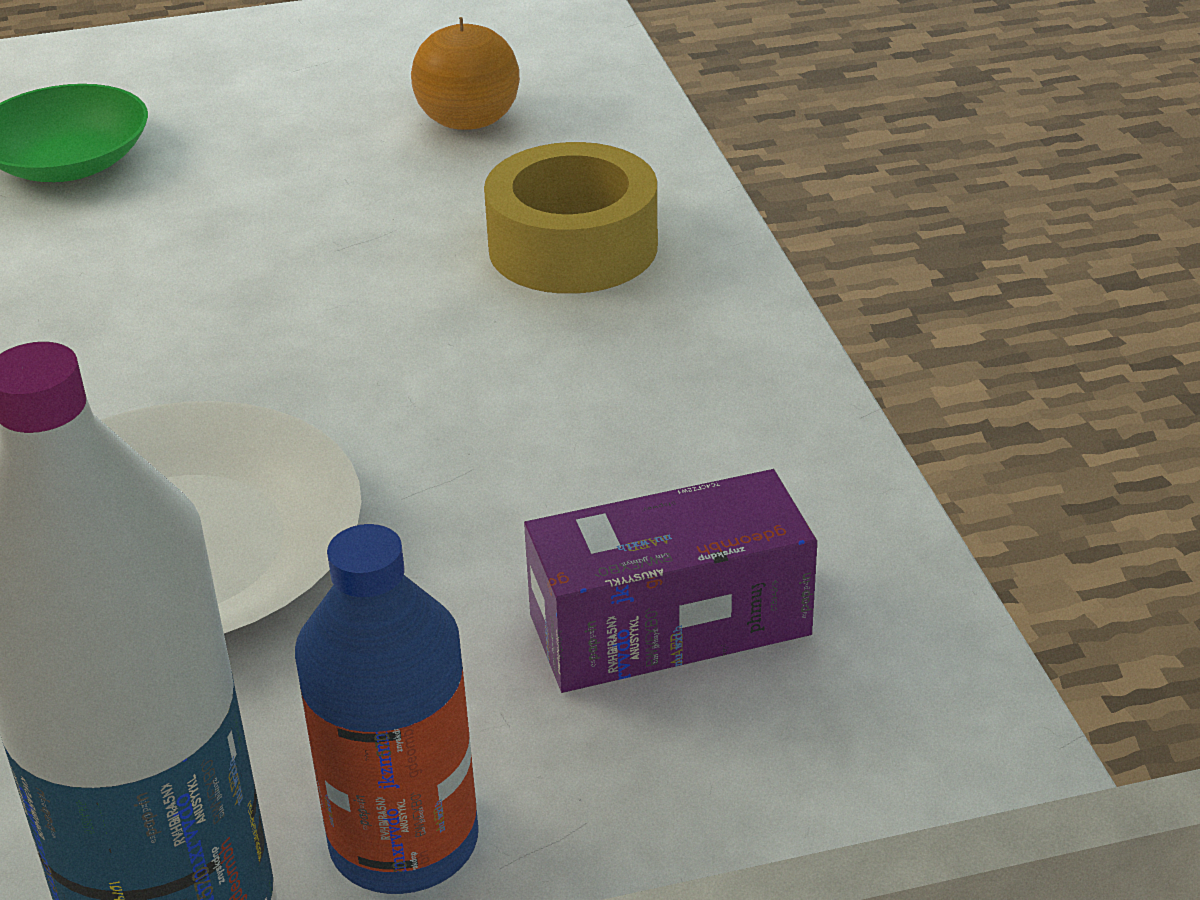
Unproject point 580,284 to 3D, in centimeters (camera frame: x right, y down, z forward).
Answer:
(-1.2, -10.6, 121.7)

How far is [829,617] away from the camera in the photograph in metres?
0.98

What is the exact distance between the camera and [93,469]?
64.0cm

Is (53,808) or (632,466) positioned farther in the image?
(632,466)

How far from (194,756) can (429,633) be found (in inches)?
4.60

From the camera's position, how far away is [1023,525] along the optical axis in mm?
2362

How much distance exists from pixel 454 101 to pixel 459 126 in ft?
0.08

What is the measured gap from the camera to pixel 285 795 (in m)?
0.89

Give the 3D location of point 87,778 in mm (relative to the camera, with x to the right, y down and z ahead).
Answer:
(-185, 119, 687)

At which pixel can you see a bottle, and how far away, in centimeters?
(387, 720), 77.6 centimeters

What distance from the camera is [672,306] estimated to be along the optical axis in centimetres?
120.6

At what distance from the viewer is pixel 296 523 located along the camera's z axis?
3.399ft

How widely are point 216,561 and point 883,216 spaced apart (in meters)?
2.08

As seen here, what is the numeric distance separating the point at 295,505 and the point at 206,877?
33.8 cm

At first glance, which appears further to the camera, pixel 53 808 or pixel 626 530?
pixel 626 530

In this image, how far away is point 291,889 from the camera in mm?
846

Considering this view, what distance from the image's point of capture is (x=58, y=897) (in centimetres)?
74.9
